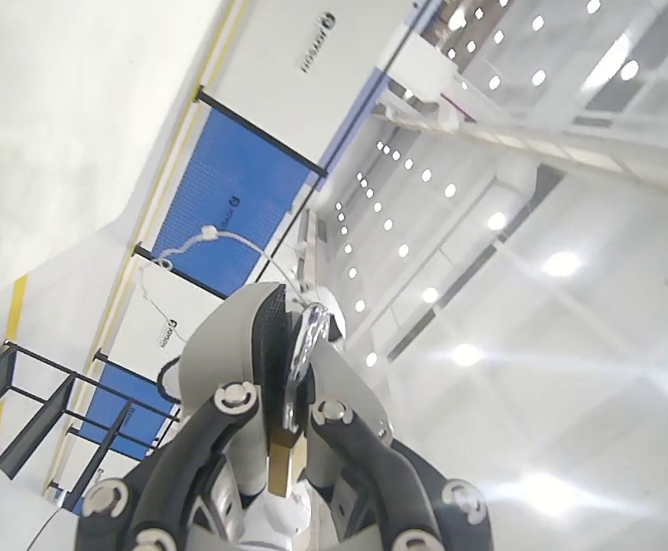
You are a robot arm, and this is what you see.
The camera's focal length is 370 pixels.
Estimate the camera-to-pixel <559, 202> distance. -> approximately 8.16 metres
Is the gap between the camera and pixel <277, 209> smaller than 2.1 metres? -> nope
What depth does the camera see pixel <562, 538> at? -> approximately 5.77 metres
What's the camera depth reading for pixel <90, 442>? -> approximately 4.53 metres
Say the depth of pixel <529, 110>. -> approximately 8.91 metres
